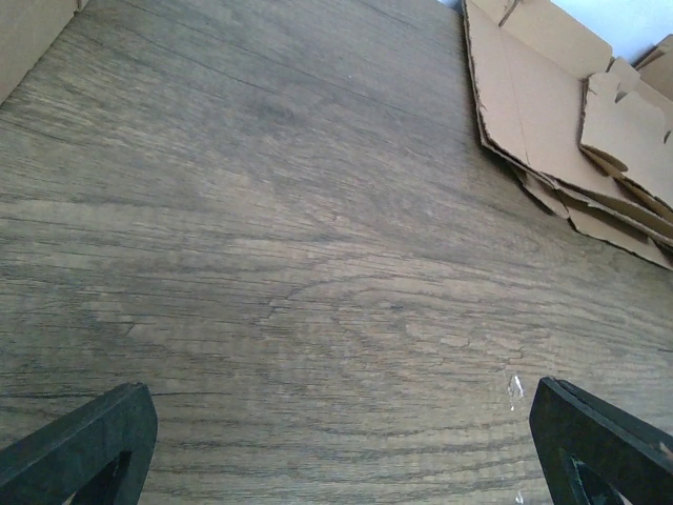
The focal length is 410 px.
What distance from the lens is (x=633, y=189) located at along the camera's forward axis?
431mm

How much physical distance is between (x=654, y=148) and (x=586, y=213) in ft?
0.87

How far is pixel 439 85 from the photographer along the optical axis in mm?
382

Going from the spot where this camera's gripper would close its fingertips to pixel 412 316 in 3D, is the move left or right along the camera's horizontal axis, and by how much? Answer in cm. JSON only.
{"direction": "right", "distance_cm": 4.1}

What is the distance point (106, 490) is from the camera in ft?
0.26

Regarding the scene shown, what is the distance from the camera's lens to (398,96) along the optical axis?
13.34 inches

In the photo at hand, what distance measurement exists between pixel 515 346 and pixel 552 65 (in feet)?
1.43

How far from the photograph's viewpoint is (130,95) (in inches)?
8.48

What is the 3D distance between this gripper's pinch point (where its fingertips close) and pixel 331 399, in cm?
10.1

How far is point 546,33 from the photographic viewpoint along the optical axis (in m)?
0.53

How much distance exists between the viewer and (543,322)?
292 mm

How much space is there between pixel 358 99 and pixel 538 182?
0.18 metres

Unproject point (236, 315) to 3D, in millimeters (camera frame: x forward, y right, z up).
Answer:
(188, -48, -27)

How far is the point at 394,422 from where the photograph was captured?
0.20 m

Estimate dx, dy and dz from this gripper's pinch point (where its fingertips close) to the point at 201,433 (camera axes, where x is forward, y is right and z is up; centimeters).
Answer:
(6.4, -5.5, -3.4)

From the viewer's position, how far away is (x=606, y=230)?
0.39 m

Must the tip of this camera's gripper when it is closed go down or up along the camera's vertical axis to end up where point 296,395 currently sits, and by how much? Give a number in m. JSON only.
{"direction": "down", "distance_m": 0.027}

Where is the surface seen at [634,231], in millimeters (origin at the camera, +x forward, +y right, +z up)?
(413, 298, 24)

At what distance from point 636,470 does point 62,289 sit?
0.601 feet

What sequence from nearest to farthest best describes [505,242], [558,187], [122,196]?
1. [122,196]
2. [505,242]
3. [558,187]

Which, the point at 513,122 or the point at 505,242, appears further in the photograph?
the point at 513,122

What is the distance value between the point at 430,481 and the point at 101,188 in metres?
0.20

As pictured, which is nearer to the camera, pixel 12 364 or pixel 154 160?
pixel 12 364

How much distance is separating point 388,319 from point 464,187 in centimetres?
14.7

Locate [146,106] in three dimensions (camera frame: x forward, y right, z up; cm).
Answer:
(21.7, -10.3, 7.9)

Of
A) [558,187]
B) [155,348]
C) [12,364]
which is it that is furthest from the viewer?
[558,187]

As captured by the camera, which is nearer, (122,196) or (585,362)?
(122,196)
